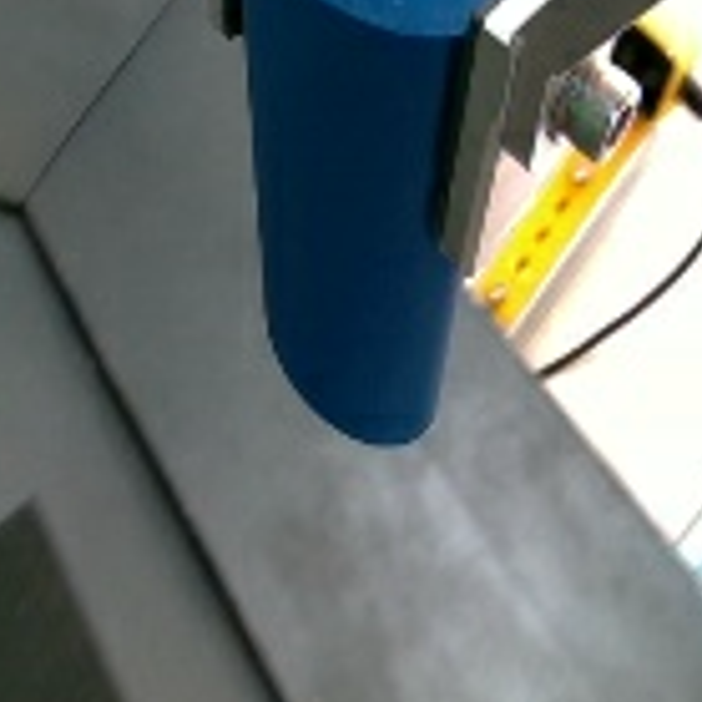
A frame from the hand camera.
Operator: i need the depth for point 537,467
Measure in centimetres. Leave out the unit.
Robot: 43.9
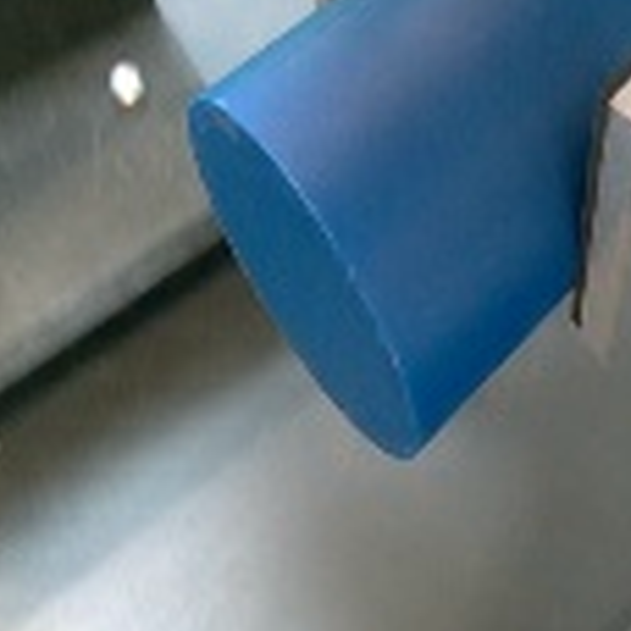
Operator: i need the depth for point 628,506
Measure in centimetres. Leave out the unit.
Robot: 22.3
